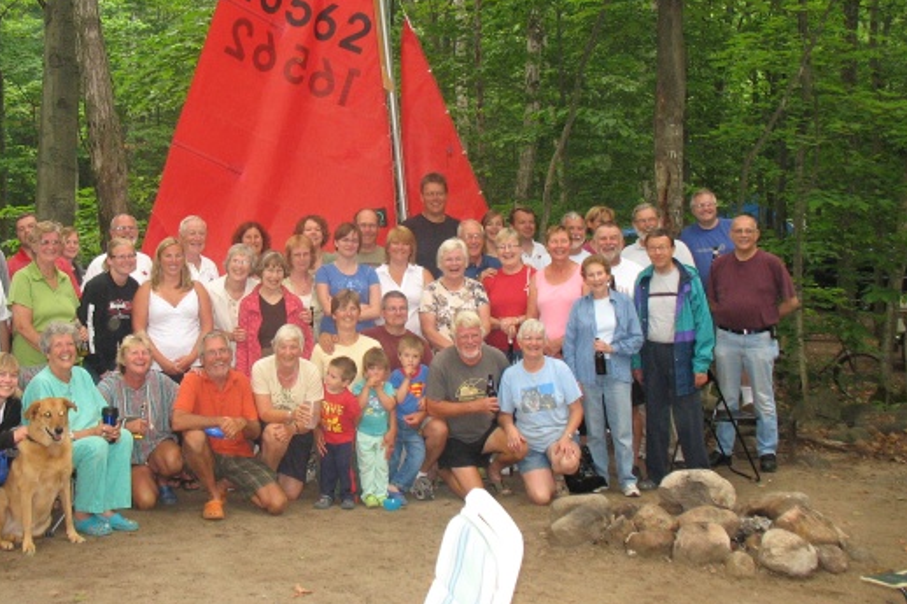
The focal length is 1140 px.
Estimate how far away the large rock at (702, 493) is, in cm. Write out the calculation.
Endpoints: (657, 492), (735, 488)
True size ≈ 40.1 cm
Apparent size = √((735 − 657)² + (492 − 488)²) = 78 px
Distance = focal length × true size ÷ apparent size = 1140 × 40.1 ÷ 78 = 586.1 cm
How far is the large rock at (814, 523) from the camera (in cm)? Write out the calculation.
Endpoints: (782, 513), (845, 542)
True size ≈ 33.8 cm
Apparent size = √((845 − 782)² + (542 − 513)²) = 69 px
Distance = focal length × true size ÷ apparent size = 1140 × 33.8 ÷ 69 = 558.4 cm
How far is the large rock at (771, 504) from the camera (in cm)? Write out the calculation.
Endpoints: (741, 513), (808, 497)
True size ≈ 35.0 cm
Apparent size = √((808 − 741)² + (513 − 497)²) = 69 px
Distance = focal length × true size ÷ apparent size = 1140 × 35.0 ÷ 69 = 578.3 cm
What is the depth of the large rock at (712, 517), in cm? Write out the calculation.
Endpoints: (681, 513), (739, 528)
True size ≈ 29.5 cm
Apparent size = √((739 − 681)² + (528 − 513)²) = 60 px
Distance = focal length × true size ÷ apparent size = 1140 × 29.5 ÷ 60 = 560.5 cm
